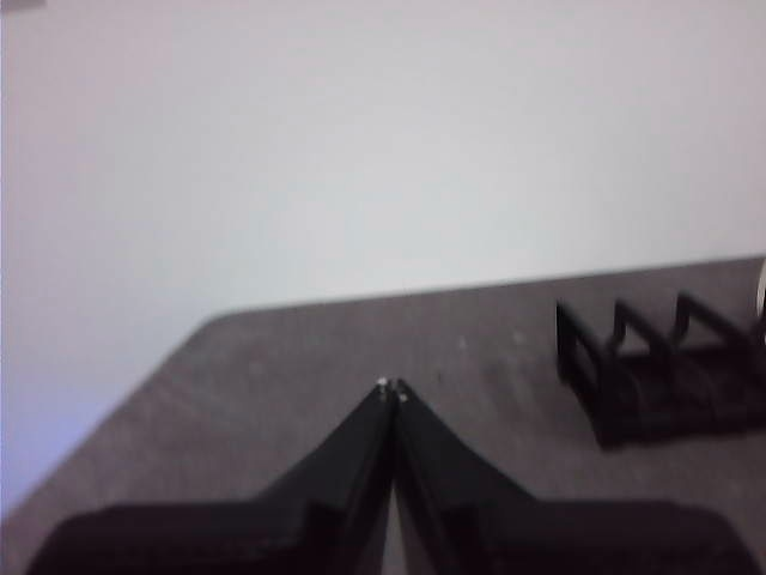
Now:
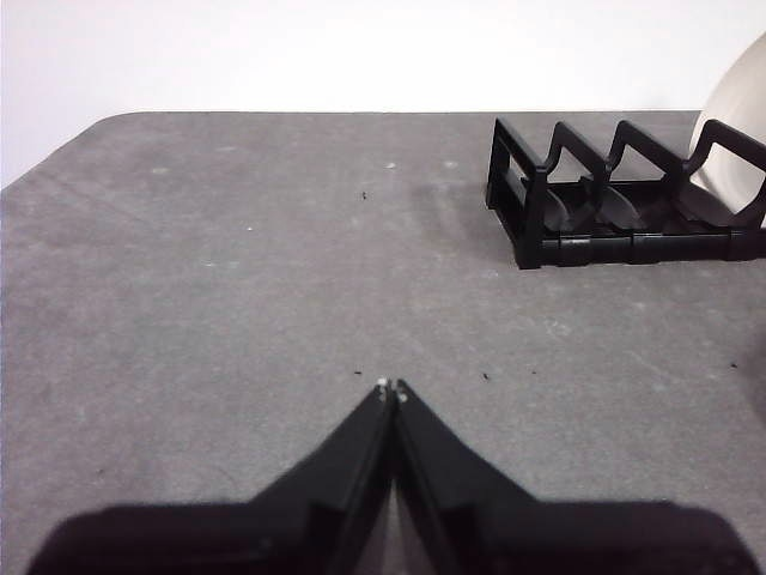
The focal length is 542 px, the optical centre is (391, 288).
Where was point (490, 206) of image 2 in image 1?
[563, 380]
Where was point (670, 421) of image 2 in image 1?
out of view
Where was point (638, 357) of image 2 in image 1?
hidden
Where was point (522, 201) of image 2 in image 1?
[594, 382]
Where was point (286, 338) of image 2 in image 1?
hidden
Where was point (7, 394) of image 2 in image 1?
out of view
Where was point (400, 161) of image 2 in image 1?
[470, 338]
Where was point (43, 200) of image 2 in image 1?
[159, 406]
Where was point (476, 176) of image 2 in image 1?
[546, 348]
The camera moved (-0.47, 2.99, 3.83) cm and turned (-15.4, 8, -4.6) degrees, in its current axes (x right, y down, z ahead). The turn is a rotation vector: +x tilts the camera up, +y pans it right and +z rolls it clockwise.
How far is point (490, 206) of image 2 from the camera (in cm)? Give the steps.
In image 1: (563, 380)
Lens distortion: small
Without the rotation = (563, 380) rotated by (15.4, -8, 4.6) degrees = (479, 243)
Shift in y = 243 − 206 = 37 px
Pixels from centre = 243 − 288 = -45 px
Depth = (focal length × move down − pixels from centre × move ahead) ÷ shift = (542 × 2.99 − (-45) × 3.83) ÷ 37 = (1620.58 − (-172.35)) ÷ 37 = 1792.93 ÷ 37 = 48.5 cm
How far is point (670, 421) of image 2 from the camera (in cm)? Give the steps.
In image 1: out of view, so can't triangulate
Depth by eye ≈ 28.3 cm
